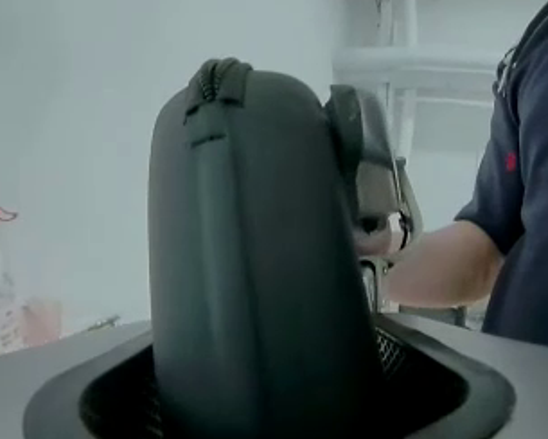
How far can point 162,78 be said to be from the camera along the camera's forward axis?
60.4 cm

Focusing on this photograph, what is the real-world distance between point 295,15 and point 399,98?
3.822 ft

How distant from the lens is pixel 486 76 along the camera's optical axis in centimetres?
132.7

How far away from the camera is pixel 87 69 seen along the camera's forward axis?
435mm

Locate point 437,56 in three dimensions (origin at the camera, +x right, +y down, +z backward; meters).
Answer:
(1.041, -1.001, -1.362)

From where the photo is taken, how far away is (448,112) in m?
1.86

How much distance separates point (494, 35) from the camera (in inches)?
54.83

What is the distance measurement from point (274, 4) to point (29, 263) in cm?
123.6

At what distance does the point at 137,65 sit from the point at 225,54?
34.8 centimetres

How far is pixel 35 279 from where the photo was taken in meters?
0.43

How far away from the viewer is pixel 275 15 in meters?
0.98

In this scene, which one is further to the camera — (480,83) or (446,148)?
(446,148)

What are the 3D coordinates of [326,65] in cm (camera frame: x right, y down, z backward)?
(34.2, -99.2, -156.4)

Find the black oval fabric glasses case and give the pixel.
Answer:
(248,267)

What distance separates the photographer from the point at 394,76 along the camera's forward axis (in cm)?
165.7

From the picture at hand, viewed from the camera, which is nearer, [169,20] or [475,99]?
[169,20]

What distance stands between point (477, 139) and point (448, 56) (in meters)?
0.81

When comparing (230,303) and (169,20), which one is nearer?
(230,303)
